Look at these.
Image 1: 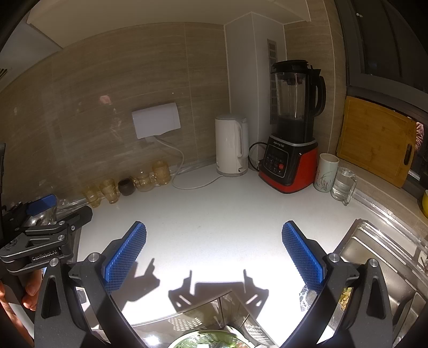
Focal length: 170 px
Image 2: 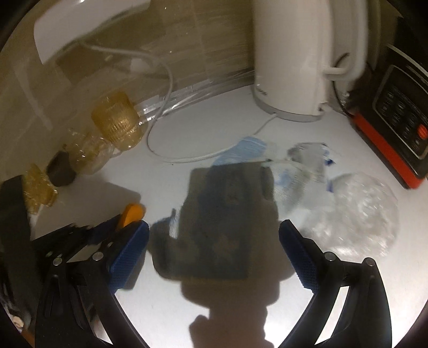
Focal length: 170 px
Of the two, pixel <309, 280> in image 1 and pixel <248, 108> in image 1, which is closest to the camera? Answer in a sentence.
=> The nearer one is pixel <309, 280> in image 1.
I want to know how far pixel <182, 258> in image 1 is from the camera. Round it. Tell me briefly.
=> Estimated at 38 cm.
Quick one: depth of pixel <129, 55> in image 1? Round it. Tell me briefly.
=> 45 cm.
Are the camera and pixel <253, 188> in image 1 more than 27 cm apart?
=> yes
